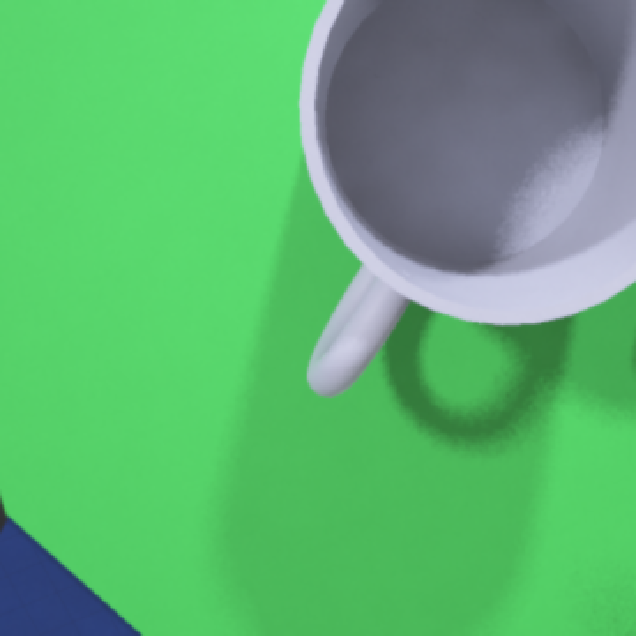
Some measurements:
Input: To get my fingers lined up with the mug, which way and how far do I move sideways in cm? Count right as positive.
Output: +1.9
Input: To get my fingers lined up with the spot at (83, 317), which way and how far do I move sideways in cm? Positive means right.
Output: -10.6
Input: What's the approach distance from the fingertips to the spot at (83, 317) in cm?
Output: 15.8
Input: How far does the hand need to go straight ahead to be even with the mug in cm?
Output: 18.2
